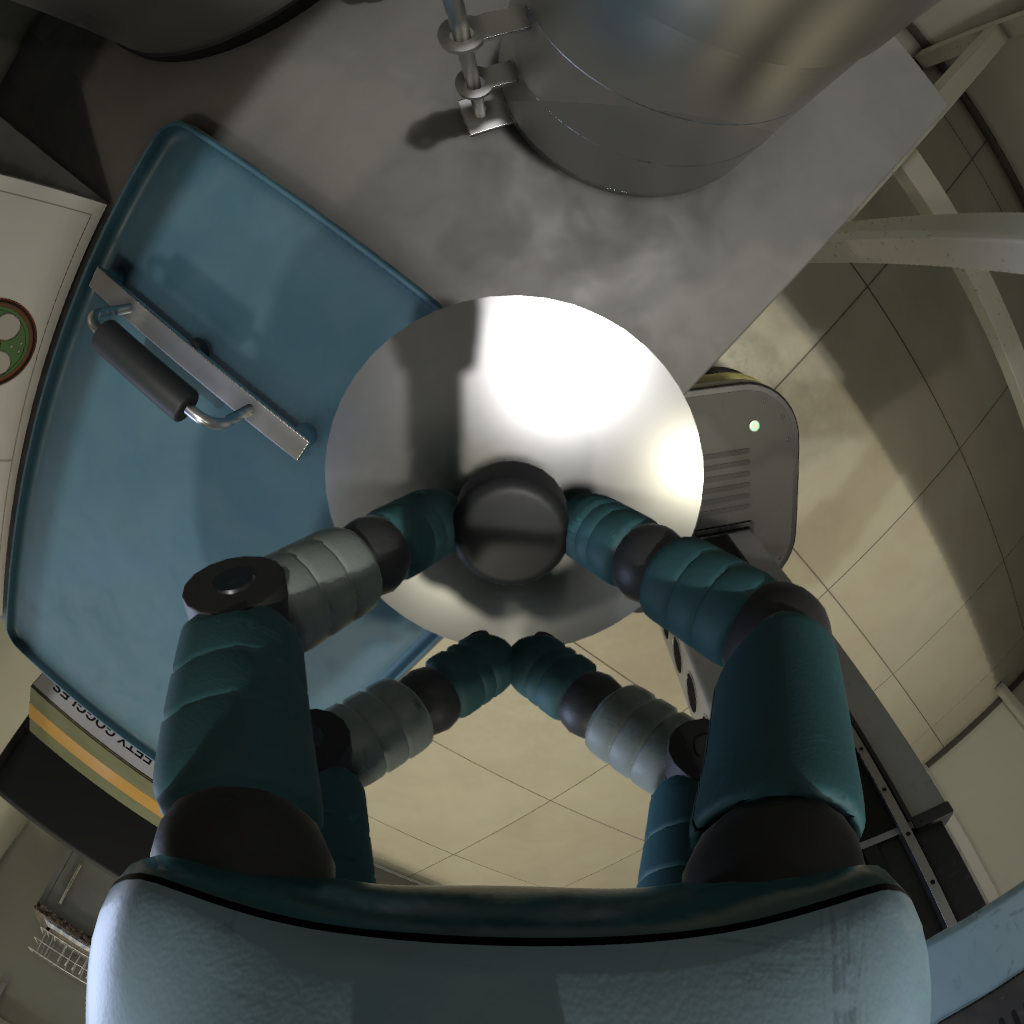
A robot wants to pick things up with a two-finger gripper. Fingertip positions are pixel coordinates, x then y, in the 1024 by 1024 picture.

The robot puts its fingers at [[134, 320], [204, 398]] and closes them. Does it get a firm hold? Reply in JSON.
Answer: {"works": false, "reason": "too_narrow"}

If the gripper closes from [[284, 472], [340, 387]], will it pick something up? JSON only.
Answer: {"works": false, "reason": "off_balance"}

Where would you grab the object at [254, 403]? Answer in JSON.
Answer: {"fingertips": [[147, 406], [191, 306]]}

